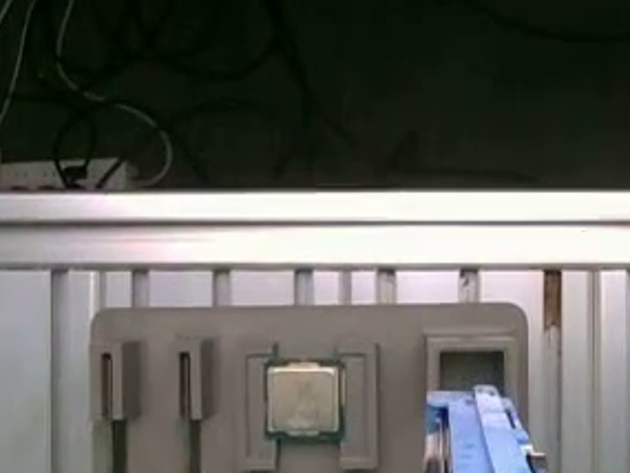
(1) Give the 3D distance separating the spot at pixel column 226, row 49 and the spot at pixel column 555, row 71.
a. 0.47 meters
b. 0.24 meters
c. 0.92 meters
Solution: a
(2) Report the point-to-point distance between the spot at pixel column 628, row 213 and the spot at pixel column 56, row 160.
a. 1.07 meters
b. 0.72 meters
Solution: a
(3) Is the camera closer to the spot at pixel column 555, row 71 than to the spot at pixel column 352, row 281?
a. No
b. Yes
Solution: a
(4) From the camera, how far is the spot at pixel column 56, row 160?
a. 2.64 meters
b. 0.67 meters
c. 1.33 meters
d. 5.23 meters
Solution: c
(5) what is distance between the spot at pixel column 399, row 368 and the spot at pixel column 352, row 281
a. 0.03 meters
b. 0.05 meters
Solution: b
(6) Guess how far the spot at pixel column 628, row 213 is from the lens.
a. 1.30 meters
b. 0.40 meters
c. 0.72 meters
Solution: b
